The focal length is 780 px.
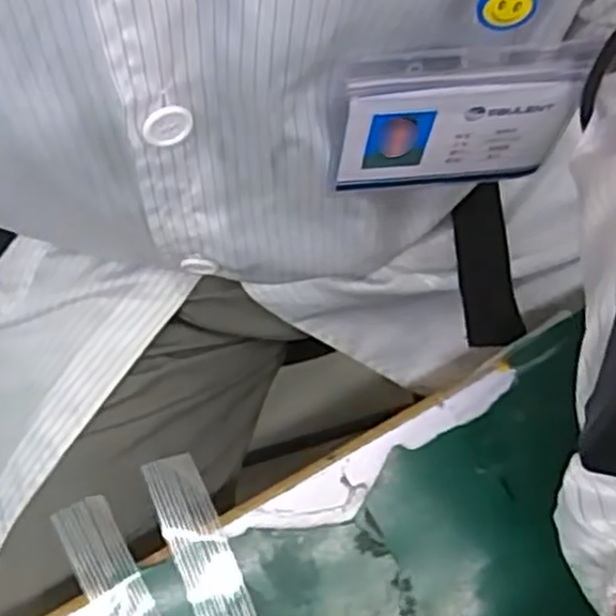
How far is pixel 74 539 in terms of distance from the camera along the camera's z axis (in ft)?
0.903

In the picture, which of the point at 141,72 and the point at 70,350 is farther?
the point at 70,350

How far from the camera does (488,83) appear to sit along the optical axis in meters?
0.306

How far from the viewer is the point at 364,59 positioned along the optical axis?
28.4cm

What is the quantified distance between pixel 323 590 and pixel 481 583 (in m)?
0.057

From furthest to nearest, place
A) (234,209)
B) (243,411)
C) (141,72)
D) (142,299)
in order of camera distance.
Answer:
1. (243,411)
2. (142,299)
3. (234,209)
4. (141,72)

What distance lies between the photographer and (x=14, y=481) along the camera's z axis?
1.502 feet

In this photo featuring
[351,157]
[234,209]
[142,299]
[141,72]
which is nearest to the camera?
[141,72]

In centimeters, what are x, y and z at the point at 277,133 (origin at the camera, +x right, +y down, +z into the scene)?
(-1.3, -7.0, 31.1)

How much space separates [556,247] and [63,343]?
1.025ft

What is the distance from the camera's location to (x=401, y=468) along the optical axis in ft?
0.970

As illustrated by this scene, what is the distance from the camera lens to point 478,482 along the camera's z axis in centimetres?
29.2

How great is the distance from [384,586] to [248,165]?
0.593 ft

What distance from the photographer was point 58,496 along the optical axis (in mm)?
446

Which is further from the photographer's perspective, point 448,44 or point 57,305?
point 57,305

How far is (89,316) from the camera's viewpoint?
466 millimetres

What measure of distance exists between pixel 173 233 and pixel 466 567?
0.196m

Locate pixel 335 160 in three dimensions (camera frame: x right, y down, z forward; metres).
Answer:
(0.011, -0.063, 0.333)

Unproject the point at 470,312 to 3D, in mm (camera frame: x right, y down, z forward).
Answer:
(92, 3, 457)

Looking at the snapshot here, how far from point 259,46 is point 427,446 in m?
0.159

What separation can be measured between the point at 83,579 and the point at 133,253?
193mm

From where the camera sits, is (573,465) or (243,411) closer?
(573,465)

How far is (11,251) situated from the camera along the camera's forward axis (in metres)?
0.471
